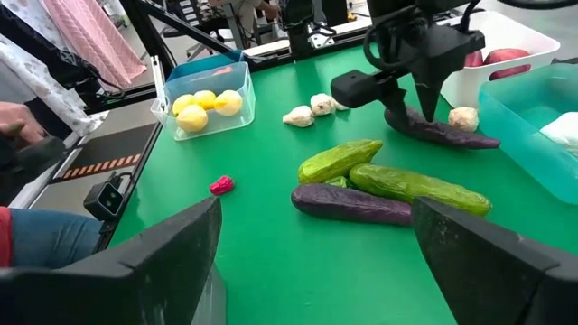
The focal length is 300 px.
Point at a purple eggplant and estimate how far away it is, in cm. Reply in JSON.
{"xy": [326, 201], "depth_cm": 37.4}
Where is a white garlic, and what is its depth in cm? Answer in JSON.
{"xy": [462, 118], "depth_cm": 44.5}
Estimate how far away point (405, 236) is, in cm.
35.0
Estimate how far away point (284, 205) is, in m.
0.44
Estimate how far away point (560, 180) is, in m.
0.33
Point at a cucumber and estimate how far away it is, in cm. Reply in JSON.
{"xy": [398, 184], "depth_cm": 37.2}
